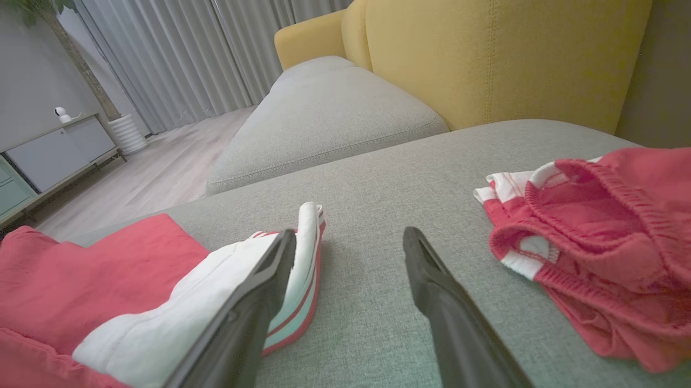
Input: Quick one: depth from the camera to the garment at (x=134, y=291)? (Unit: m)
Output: 0.17 metres
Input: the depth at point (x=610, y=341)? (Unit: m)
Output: 0.12 metres
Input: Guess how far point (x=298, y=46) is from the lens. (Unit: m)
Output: 2.37 metres
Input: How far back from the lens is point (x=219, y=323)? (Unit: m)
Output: 0.07 metres
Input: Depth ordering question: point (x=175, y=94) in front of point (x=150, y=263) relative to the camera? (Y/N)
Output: N
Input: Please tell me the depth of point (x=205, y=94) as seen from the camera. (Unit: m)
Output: 3.29 metres
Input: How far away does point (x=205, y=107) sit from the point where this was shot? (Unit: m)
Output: 3.38 metres
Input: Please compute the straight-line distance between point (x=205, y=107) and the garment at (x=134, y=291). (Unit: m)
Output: 3.89 metres
